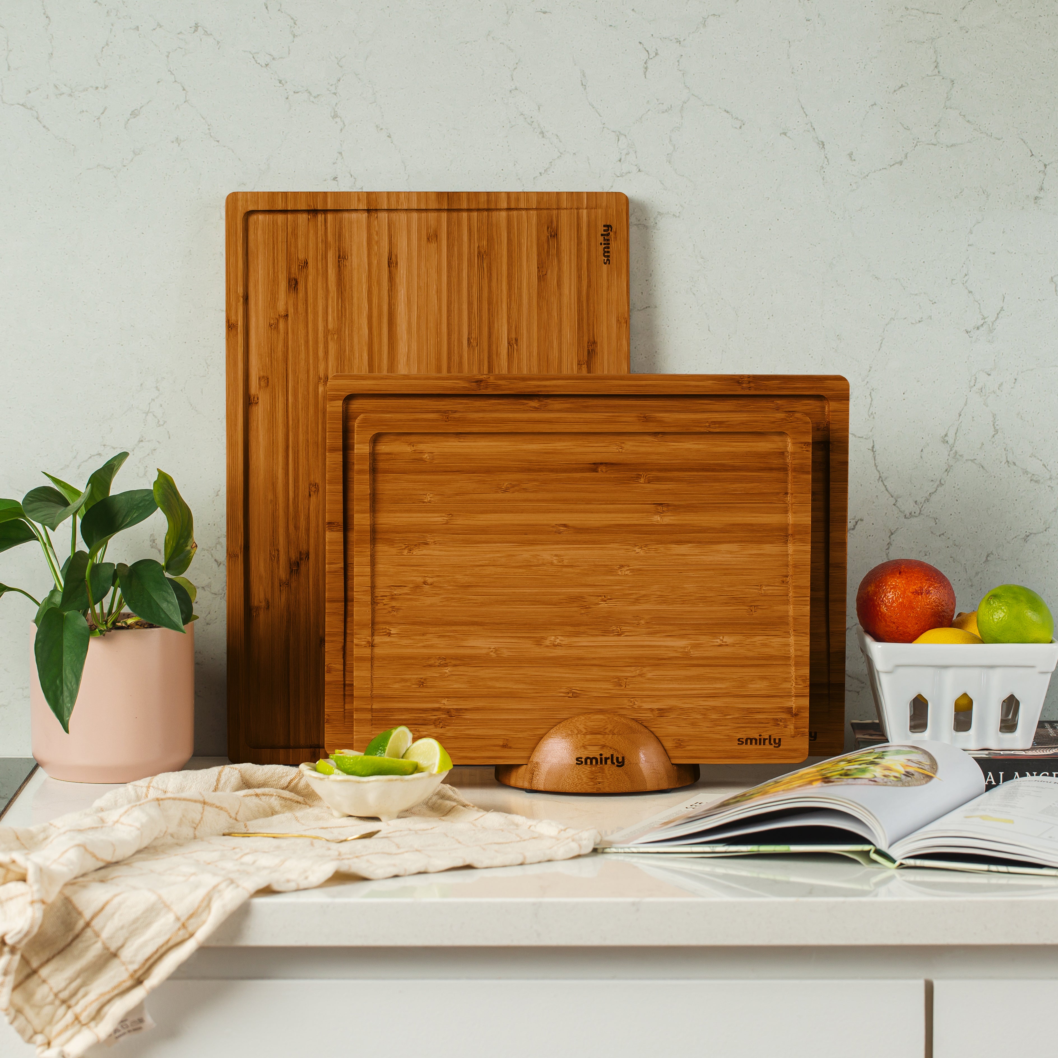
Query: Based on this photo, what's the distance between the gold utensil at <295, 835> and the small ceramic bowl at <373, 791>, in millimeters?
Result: 57 millimeters
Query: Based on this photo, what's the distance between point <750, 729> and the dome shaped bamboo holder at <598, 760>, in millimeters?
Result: 112 millimeters
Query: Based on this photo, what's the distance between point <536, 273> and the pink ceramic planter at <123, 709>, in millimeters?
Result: 473 millimeters
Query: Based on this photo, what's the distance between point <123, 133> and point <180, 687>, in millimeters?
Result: 470 millimeters
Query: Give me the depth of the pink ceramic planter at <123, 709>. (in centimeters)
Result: 106.2 centimeters
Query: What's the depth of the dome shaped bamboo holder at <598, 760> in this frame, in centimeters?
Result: 100.9 centimeters
